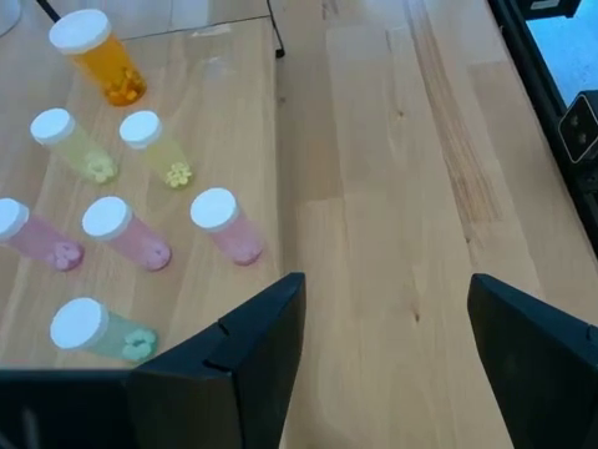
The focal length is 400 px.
(1) If the left and right halves of the photo were swapped, would the bottle located at [56, 131] end up in the right half?
Solution: yes
(2) Using screen coordinates where y increases downward, is the dy needed to move a cursor from the white cap located at [1, 218] to the bottle located at [56, 131] positive or negative?
Solution: negative
